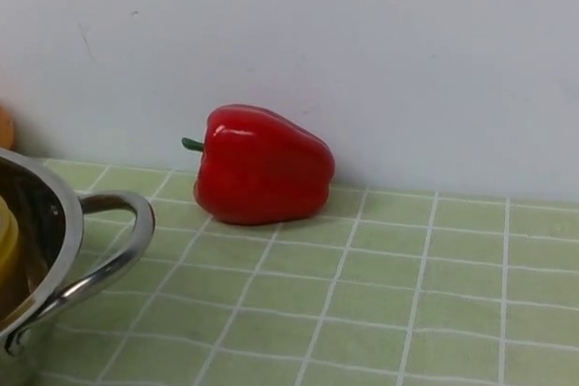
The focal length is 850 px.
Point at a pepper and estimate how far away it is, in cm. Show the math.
Position in the image: (266, 169)
Edges: (198, 172), (330, 151)
Size in the image = sqrt((330 - 198)**2 + (172 - 151)**2) = 134 px
True size ~ 8.7 cm
Distance = focal length * true size / size in the image = 850 * 8.7 / 134 = 55.2 cm
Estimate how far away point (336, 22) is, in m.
0.55
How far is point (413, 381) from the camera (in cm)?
41.9
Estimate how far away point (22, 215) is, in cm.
45.7
